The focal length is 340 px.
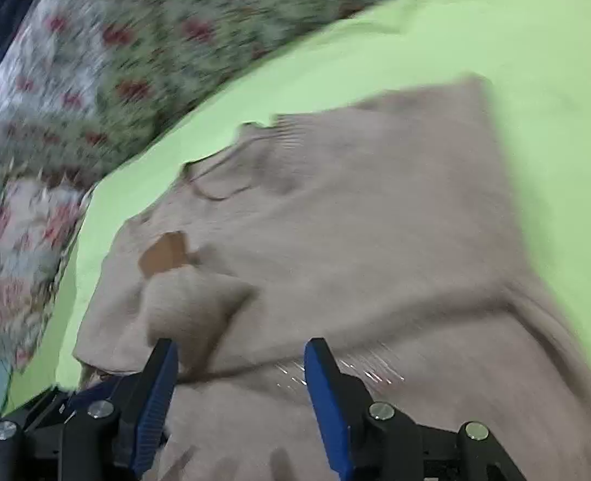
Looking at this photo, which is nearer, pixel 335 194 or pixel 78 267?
pixel 335 194

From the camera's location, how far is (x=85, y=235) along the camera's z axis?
1.731 feet

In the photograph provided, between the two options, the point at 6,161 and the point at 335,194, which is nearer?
the point at 335,194

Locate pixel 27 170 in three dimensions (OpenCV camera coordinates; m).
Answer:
(-0.572, -0.168, 0.550)

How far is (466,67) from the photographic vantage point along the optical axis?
231mm

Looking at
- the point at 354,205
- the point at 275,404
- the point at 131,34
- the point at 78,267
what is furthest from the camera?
the point at 78,267

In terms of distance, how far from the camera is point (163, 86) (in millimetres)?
439

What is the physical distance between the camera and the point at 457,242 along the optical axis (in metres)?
0.179

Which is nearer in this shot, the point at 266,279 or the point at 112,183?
the point at 266,279

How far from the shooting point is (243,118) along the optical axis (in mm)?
377

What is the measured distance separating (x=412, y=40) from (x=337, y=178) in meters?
0.178

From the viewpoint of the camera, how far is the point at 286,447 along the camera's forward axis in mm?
174

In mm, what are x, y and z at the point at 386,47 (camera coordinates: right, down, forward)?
(101, -197, 297)

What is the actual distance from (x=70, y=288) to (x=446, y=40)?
65.5 centimetres

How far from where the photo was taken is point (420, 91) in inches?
9.42

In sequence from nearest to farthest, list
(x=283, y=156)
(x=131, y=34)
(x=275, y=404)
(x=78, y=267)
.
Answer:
(x=275, y=404) → (x=283, y=156) → (x=131, y=34) → (x=78, y=267)

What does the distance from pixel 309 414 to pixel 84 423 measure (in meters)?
0.148

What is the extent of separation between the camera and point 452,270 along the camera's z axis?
17.4 centimetres

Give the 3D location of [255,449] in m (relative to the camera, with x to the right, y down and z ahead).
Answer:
(-0.020, 0.129, 0.179)

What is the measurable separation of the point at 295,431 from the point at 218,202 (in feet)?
0.765

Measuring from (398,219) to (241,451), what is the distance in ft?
0.590

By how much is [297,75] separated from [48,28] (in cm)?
38.1

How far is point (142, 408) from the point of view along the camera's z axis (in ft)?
0.235
